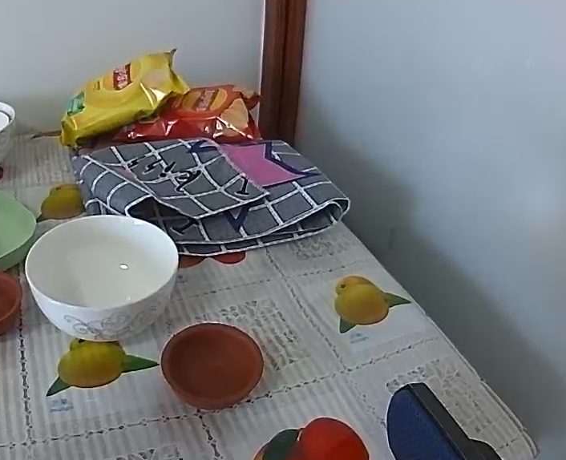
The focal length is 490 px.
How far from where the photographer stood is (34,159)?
2.008ft

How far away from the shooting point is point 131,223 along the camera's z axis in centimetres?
41.6

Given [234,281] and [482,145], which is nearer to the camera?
[234,281]

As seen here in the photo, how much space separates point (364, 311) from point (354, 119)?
0.357 metres

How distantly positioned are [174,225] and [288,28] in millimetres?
458

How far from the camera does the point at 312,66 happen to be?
0.781m

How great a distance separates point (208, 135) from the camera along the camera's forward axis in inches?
24.94

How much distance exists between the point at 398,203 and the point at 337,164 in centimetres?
14.6

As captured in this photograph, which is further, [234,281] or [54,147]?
[54,147]

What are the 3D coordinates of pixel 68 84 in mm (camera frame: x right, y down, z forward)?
(-325, -231, 693)

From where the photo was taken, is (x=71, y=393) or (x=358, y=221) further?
(x=358, y=221)

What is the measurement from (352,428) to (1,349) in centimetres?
28.2

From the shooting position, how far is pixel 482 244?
54.1 centimetres

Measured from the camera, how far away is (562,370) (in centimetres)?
45.0

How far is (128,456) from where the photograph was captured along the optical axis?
11.40 inches

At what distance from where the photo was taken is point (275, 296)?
1.469ft

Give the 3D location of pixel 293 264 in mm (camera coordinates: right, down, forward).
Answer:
(10, 34, 489)

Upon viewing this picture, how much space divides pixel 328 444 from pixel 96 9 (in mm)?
665

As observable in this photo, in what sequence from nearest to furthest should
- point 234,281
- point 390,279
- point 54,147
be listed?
point 234,281
point 390,279
point 54,147

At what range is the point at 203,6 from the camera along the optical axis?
2.419ft

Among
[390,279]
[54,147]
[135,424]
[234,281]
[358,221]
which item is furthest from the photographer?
[358,221]

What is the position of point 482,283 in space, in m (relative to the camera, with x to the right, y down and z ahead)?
(0.238, 0.060, 0.549)

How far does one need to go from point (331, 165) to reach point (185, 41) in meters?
0.310
